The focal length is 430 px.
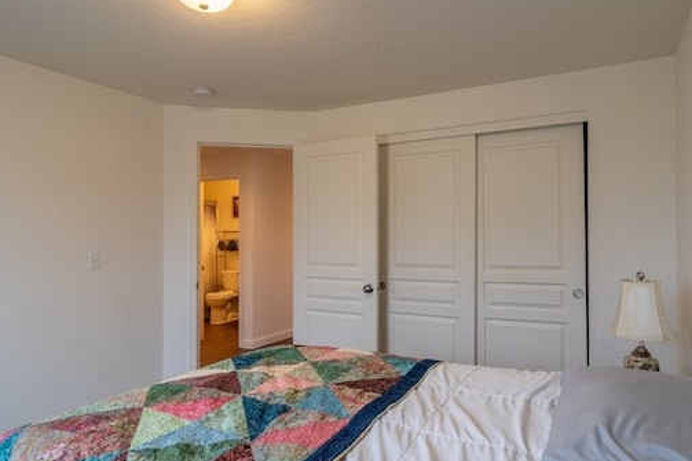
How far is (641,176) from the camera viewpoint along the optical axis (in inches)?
98.0

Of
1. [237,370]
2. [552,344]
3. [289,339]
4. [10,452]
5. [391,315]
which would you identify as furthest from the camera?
[289,339]

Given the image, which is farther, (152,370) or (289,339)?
(289,339)

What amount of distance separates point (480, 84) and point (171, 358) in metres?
3.10

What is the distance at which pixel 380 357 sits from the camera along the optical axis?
6.27 ft

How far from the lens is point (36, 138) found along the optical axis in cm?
278

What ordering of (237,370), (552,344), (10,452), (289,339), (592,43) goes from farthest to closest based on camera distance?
(289,339), (552,344), (592,43), (237,370), (10,452)

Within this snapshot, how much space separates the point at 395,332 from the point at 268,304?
2.30 m

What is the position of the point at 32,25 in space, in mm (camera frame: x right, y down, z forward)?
(-1535, -1007, 2243)

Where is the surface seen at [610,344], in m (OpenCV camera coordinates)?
(1.63, 0.70, 2.56)

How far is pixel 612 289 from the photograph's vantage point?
2551 mm

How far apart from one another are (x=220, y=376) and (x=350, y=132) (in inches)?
91.2

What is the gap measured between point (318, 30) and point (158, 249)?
2169 millimetres

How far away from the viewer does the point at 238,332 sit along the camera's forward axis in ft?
17.7

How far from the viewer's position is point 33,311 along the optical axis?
2745 millimetres

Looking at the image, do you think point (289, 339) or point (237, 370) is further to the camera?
point (289, 339)

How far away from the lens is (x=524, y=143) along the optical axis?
2884 millimetres

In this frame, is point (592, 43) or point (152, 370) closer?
point (592, 43)

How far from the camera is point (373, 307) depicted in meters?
3.20

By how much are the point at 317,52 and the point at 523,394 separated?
204cm

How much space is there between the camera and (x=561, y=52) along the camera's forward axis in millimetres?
2426

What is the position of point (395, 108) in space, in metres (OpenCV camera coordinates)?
(0.39, -0.94, 3.31)

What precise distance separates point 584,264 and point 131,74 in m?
3.14
